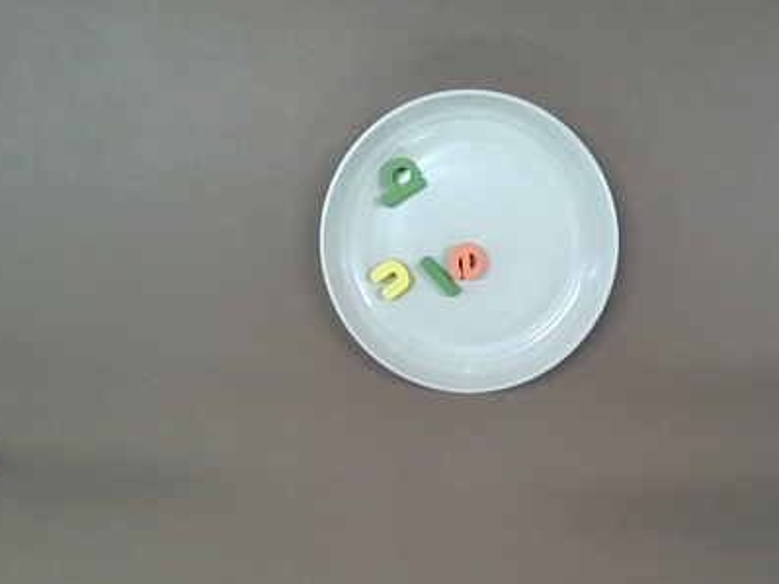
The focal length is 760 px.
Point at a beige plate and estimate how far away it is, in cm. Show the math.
Pixel: (528, 178)
Endpoints: (468, 90), (468, 393)
Apparent size = 393 - 90 = 303 px
Actual size: about 19.9 cm
Distance = focal length * actual size / apparent size = 760 * 19.9 / 303 = 49.9 cm
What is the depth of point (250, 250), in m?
0.531
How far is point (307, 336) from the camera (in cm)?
54.6
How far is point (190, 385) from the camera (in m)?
0.558
